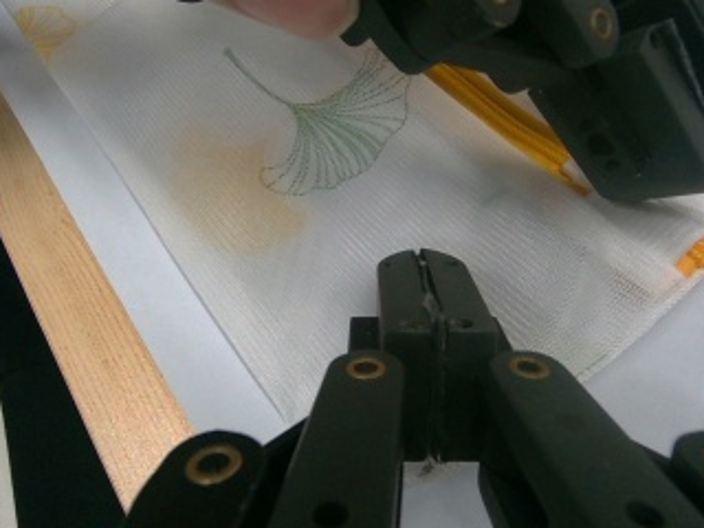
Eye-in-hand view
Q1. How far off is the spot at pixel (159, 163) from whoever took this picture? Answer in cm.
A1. 15.1 cm

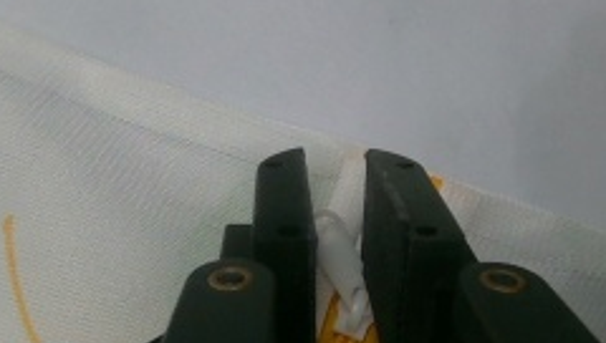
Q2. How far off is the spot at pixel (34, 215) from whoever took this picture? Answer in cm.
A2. 11.6 cm

